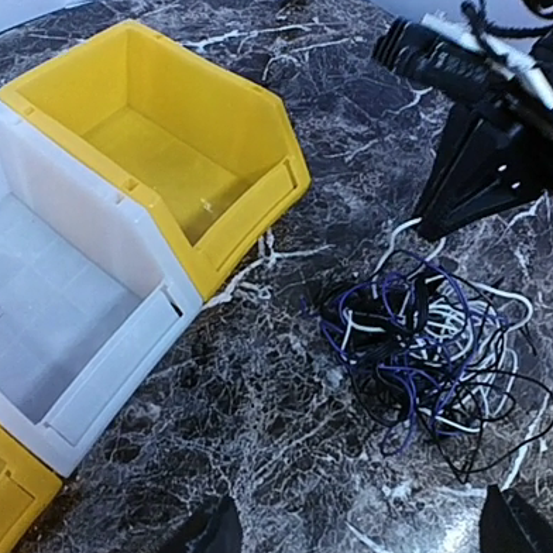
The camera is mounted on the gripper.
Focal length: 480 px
Operator: Is the strip of image to the left of the white bin near column 54, row 295 wider than the strip to its right? Return JSON.
Robot: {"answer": "no"}
Operator: The white bin near column 54, row 295 would vanish from the frame earliest under a pan in which direction, right or left? Return JSON.
Robot: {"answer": "right"}
